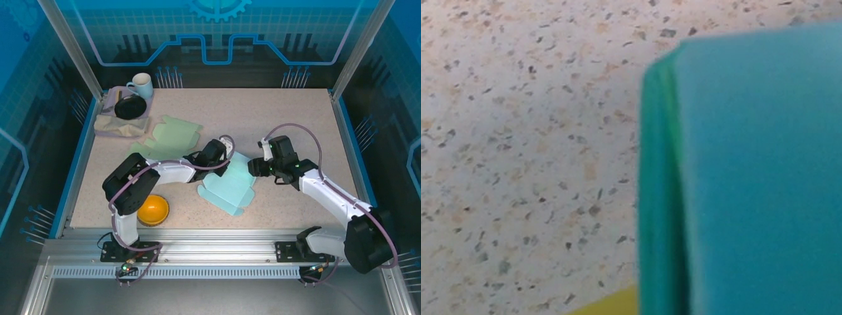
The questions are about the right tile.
Query: I'm wondering how far pixel (469, 216) is from pixel (517, 247). (Unit: mm) Digits only.
Result: 18
Query: Distance of pixel (617, 74) from the lens in mm? Digits only.
Result: 152
Query: How far into the scene is pixel (596, 172), counting from the camera in mm? Digits only.
Result: 146
Query: Give the 3D distance separating pixel (617, 74) and pixel (612, 134). (Unit: mm) Digits only.
Result: 19
Query: Could you check if pixel (517, 247) is closer to the camera than 300 millimetres?
Result: Yes.
Query: Find the real distance, not the image one, between pixel (487, 86) and pixel (605, 139). (Unit: mm) Digits only.
Result: 44
Query: Tell me the distance from the camera to pixel (612, 134). (Unit: mm) Digits only.
Result: 147
